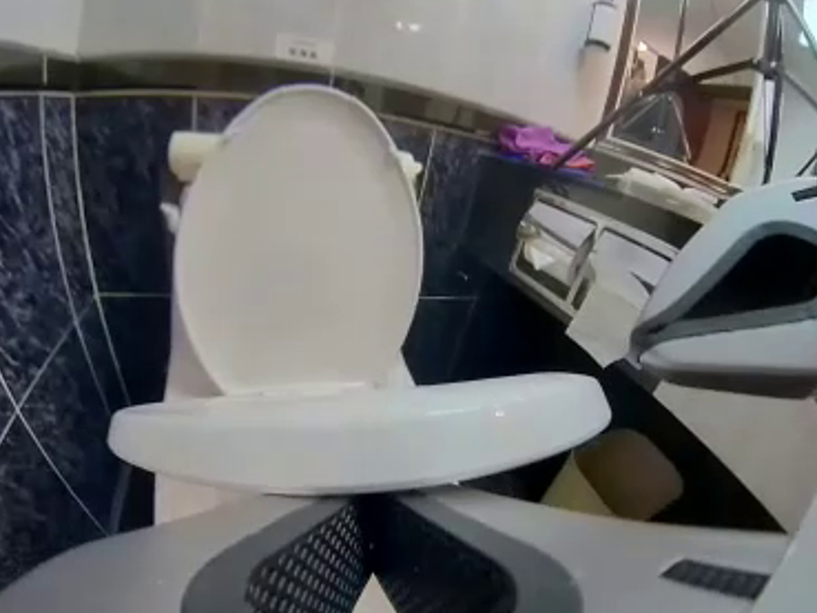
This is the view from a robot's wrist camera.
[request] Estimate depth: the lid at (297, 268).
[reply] 18.3 in
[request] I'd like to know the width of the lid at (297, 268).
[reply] 13.5 in
